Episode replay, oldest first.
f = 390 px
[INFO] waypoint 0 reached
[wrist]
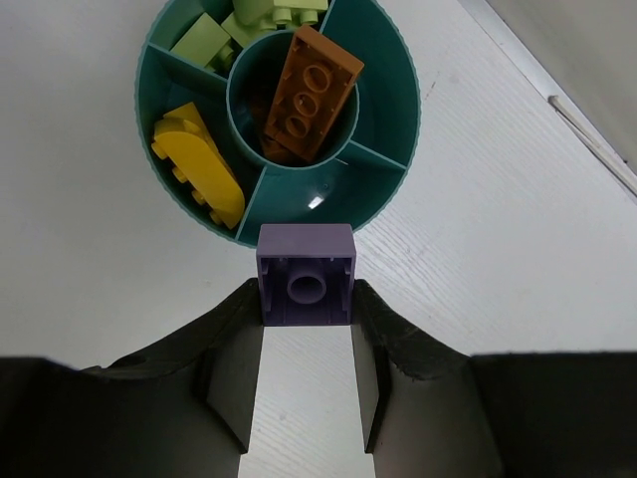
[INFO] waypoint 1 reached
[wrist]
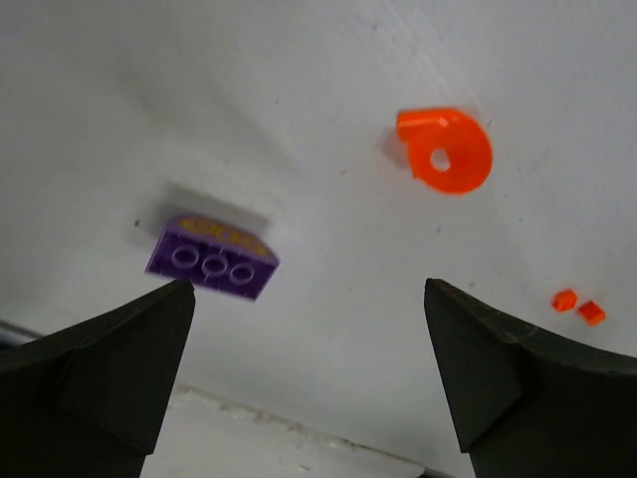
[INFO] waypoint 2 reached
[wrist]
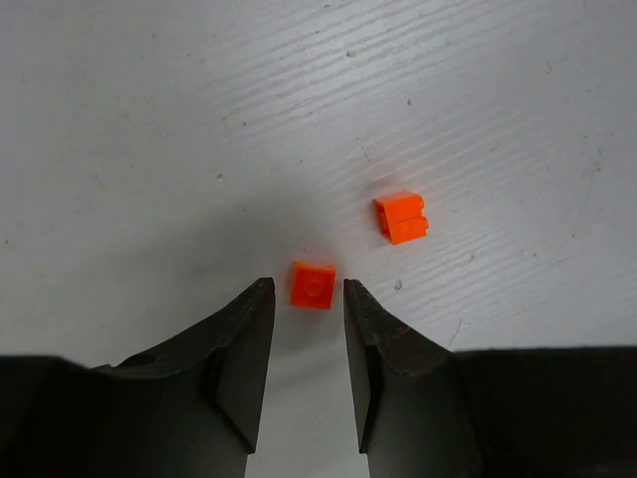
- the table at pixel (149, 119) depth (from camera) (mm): 139
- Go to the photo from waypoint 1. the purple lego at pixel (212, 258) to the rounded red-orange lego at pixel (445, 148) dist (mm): 141
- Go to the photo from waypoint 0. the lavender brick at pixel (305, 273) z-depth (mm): 129
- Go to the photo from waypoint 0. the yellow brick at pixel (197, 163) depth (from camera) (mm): 200
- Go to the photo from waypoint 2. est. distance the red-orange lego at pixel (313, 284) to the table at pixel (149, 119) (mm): 84
